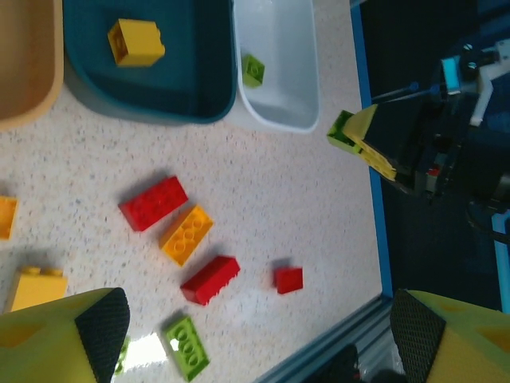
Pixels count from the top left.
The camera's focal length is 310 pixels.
Do you know how wide the yellow lego located at (135, 39) is?
1) 5.0 cm
2) 3.0 cm
1
How far should the jaws open to grab the red lego located at (162, 199)?
1) 1.6 cm
2) 6.4 cm
3) 12.7 cm
4) 3.2 cm
4
Which has the lower depth value, the red lego located at (162, 199) or the yellow brick located at (34, 287)?
1) the red lego
2) the yellow brick
2
Farther one, the yellow lego located at (135, 39) or the orange tub?
1) the orange tub
2) the yellow lego
2
Along whichever side is longest, how long is the red lego located at (162, 199)?
1) 3.3 cm
2) 1.7 cm
3) 0.9 cm
4) 6.4 cm
4
